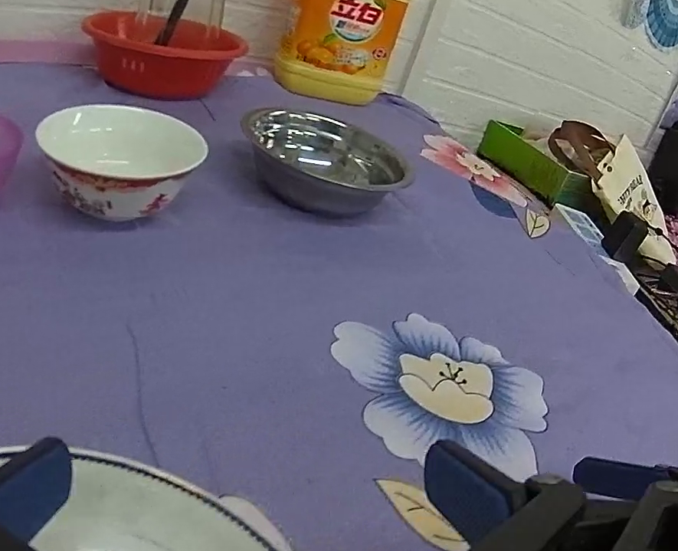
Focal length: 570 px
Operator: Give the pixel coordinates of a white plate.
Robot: x=148, y=533
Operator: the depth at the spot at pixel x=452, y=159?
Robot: 679mm
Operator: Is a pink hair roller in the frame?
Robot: No
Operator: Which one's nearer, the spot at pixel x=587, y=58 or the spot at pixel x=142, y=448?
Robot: The spot at pixel x=142, y=448
